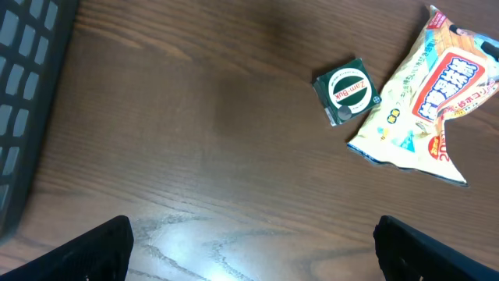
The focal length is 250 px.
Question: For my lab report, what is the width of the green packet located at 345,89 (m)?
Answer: ~0.07 m

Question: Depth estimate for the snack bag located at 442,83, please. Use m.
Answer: ~0.28 m

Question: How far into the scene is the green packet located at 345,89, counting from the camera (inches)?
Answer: ~12 in

